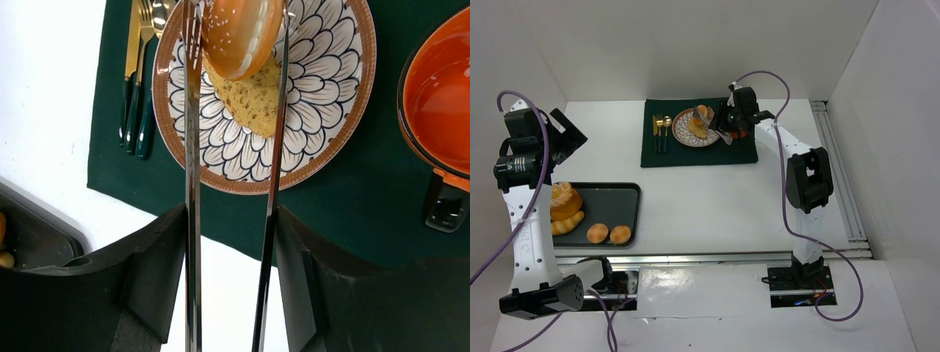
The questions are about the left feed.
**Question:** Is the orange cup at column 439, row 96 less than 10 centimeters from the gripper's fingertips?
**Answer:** Nope.

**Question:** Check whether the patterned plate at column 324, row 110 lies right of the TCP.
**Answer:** Yep.

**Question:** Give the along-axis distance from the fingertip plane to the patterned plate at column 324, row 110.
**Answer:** Approx. 4.4 inches.

